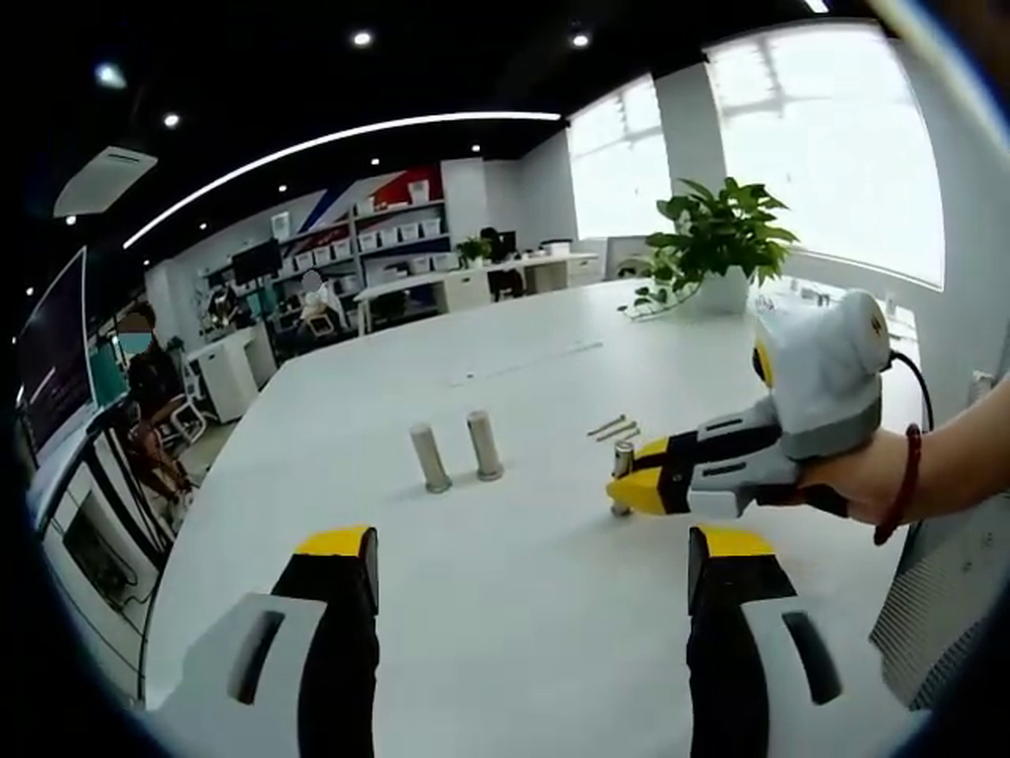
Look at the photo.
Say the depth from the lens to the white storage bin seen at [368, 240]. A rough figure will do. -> 425 cm
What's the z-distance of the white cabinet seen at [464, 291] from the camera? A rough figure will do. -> 281 cm
